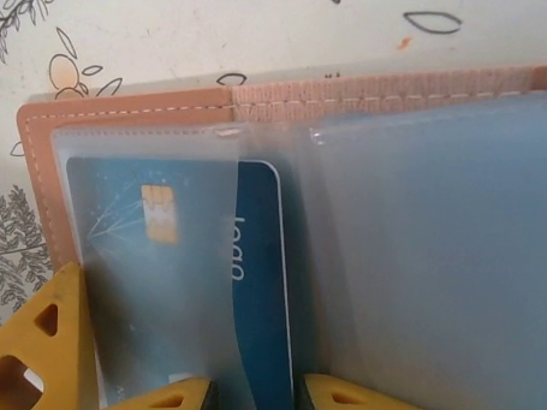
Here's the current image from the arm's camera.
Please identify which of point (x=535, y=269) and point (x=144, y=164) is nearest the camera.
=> point (x=535, y=269)
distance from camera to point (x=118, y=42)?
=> 91mm
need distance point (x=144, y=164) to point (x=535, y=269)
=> 64mm
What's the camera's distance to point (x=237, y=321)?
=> 83mm
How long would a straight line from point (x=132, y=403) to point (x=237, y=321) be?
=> 22mm
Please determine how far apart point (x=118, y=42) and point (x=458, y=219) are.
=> 69mm
